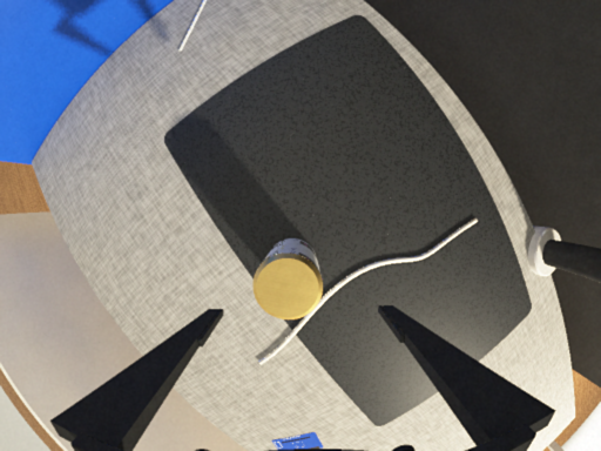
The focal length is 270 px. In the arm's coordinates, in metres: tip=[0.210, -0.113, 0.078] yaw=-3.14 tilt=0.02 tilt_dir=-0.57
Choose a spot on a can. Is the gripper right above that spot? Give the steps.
Can: pixel (289, 281)
Spot straight below the gripper: (302, 274)
Error right in the image ≈ -0.012 m
Error up in the image ≈ -0.006 m
Image right, in the arm's axes = (cos(yaw), sin(yaw)) = (cos(-3.14), sin(-3.14)) = (-1.000, -0.002)
Image up, in the arm's axes = (-sin(yaw), cos(yaw)) = (0.002, -1.000)
Move = error right * image right + error up * image up = -0.012 * (-1.000, -0.002) + (-0.006) * (0.002, -1.000) = (0.012, 0.006) m
Goal = tip + move = (0.210, -0.113) + (0.012, 0.006) = (0.222, -0.107) m
Distance to move = sqrt(0.012^2 + 0.006^2) = 0.013 m
Lined up (within 0.02 m)? 0.013 < 0.02, so yes
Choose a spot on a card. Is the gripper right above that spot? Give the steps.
Card: pixel (298, 442)
Spot straight below the gripper: (302, 274)
Error right in the image ≈ -0.012 m
Error up in the image ≈ -0.370 m
Image right, in the arm's axes = (cos(yaw), sin(yaw)) = (cos(-3.14), sin(-3.14)) = (-1.000, -0.002)
Image up, in the arm's axes = (-sin(yaw), cos(yaw)) = (0.002, -1.000)
Move = error right * image right + error up * image up = -0.012 * (-1.000, -0.002) + (-0.370) * (0.002, -1.000) = (0.011, 0.370) m
Goal = tip + move = (0.210, -0.113) + (0.011, 0.370) = (0.221, 0.257) m
Distance to move = sqrt(0.011^2 + 0.370^2) = 0.370 m
Lined up (within 0.02 m)? 0.370 >= 0.02, so no
